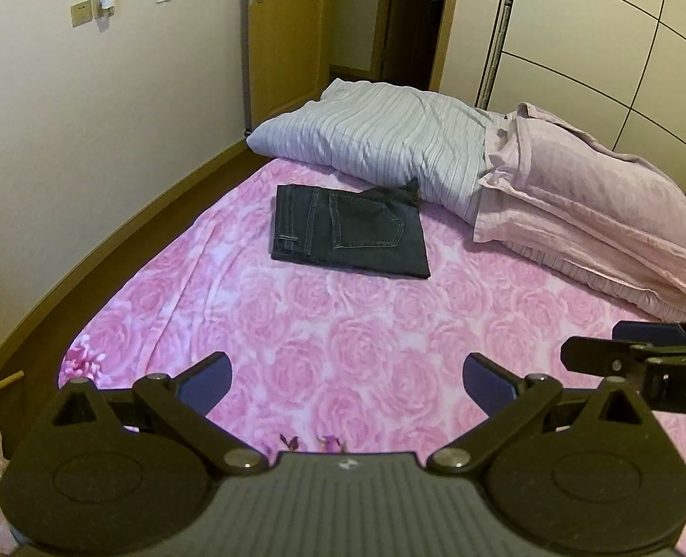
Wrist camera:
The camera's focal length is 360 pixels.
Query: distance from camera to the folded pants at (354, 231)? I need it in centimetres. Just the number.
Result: 77.3
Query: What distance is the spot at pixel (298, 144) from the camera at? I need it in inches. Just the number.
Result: 36.4
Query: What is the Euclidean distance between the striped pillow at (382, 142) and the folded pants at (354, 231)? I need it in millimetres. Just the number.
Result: 254
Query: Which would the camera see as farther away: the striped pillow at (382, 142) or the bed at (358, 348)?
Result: striped pillow
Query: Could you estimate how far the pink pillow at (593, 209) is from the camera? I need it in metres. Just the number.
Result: 0.639
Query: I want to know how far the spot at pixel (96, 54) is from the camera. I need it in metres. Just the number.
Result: 0.917
